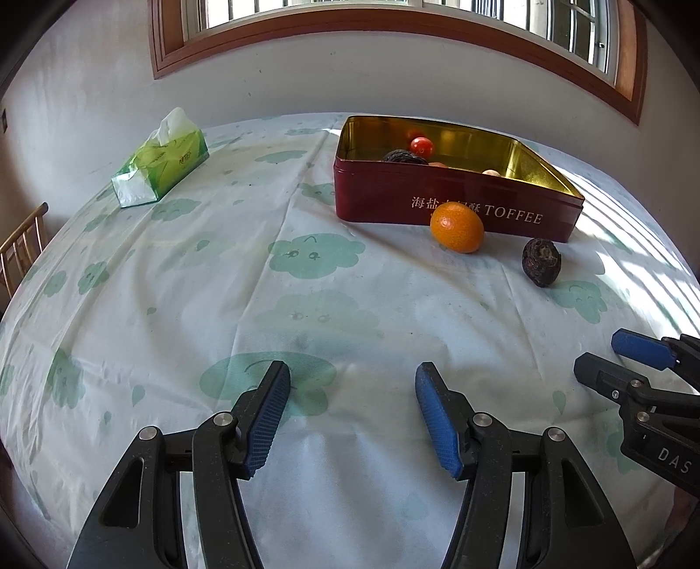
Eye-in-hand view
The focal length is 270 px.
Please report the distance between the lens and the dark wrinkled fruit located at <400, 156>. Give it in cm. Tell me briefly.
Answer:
Around 17.3 cm.
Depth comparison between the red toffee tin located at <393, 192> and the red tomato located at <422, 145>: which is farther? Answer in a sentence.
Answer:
That would be the red tomato.
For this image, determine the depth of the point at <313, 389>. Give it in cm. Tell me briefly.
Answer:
Around 11.9 cm.
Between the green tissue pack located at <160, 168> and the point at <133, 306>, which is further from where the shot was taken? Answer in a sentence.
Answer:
I think the green tissue pack located at <160, 168>.
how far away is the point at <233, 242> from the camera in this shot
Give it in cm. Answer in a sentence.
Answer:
I'd estimate 19.4 cm.
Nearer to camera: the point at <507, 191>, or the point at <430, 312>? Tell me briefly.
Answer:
Should be the point at <430, 312>.
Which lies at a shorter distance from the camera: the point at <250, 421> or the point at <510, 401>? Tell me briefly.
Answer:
the point at <250, 421>
